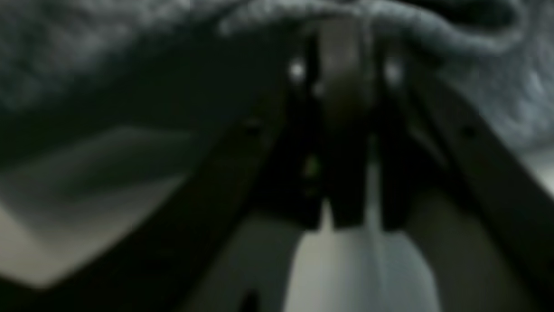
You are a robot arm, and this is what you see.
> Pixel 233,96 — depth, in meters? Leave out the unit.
0.136
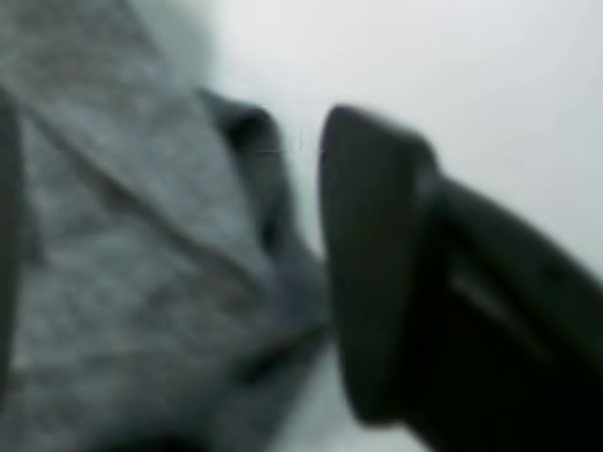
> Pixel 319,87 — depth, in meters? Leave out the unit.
0.238
